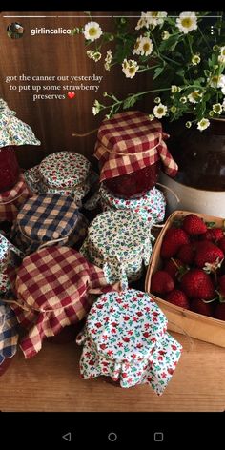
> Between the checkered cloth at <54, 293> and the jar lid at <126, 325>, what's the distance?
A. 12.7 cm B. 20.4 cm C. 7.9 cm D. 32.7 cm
C
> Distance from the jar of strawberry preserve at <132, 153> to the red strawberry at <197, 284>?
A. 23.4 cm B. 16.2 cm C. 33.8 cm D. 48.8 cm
B
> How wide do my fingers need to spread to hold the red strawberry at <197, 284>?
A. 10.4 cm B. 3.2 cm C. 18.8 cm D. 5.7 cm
B
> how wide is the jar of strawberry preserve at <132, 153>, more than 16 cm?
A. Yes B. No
B
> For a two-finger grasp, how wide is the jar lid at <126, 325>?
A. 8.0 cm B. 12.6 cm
A
